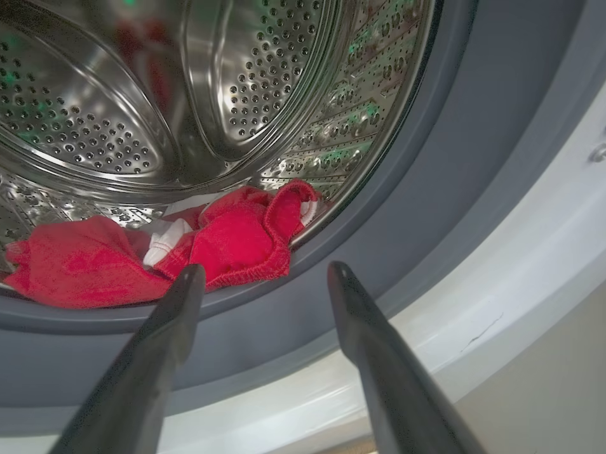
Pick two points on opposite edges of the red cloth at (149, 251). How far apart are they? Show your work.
Actual span ≈ 19.2 cm
Edge pixels: (7, 277), (303, 225)
Span in pixels = √((303 - 7)² + (277 - 225)²) = 301 px
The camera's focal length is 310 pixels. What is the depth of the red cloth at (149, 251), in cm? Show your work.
Depth = focal length · actual span / span in pixels = 310 · 19.2 / 301 = 19.8 cm
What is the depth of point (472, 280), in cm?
18.0
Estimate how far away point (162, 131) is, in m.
0.42
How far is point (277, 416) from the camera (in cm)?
23.7
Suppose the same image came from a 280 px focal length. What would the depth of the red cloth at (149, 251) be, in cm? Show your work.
Depth = focal length · actual span / span in pixels = 280 · 19.2 / 301 = 17.9 cm
